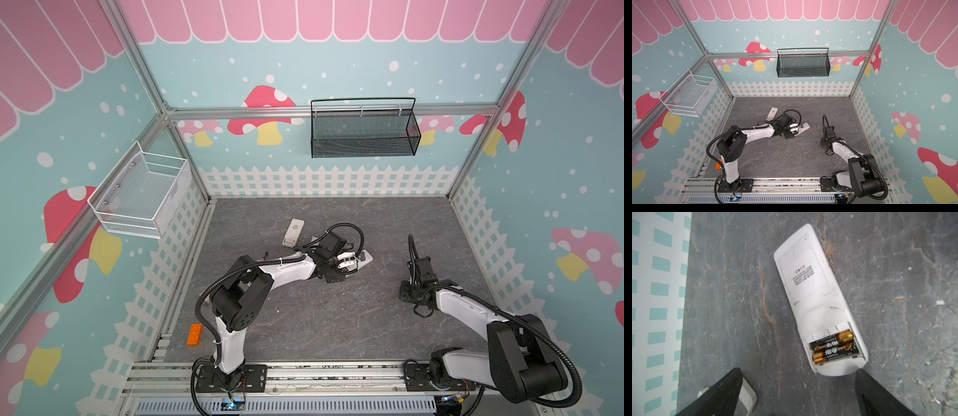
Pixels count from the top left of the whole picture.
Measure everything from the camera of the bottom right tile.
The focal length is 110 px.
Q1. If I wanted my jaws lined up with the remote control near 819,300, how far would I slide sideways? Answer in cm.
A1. Right by 2.4 centimetres

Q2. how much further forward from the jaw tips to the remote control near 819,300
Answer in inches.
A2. Around 1.9 inches

